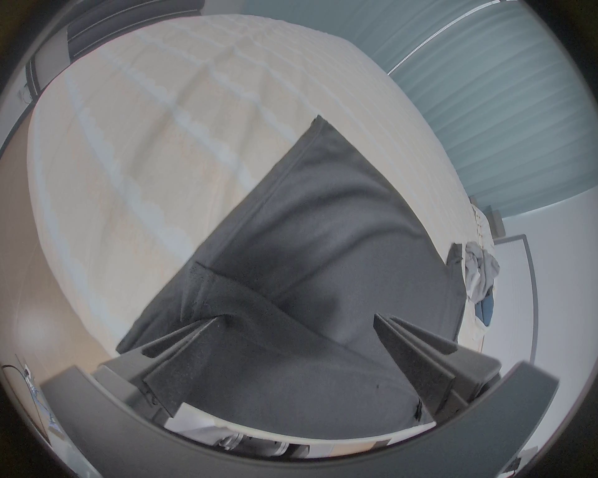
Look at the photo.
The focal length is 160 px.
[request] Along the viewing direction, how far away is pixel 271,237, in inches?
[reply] 4.9
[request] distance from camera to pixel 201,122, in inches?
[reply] 4.6
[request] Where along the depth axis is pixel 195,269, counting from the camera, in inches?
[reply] 3.8
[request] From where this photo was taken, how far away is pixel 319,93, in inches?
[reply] 8.0
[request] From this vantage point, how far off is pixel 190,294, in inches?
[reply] 3.5
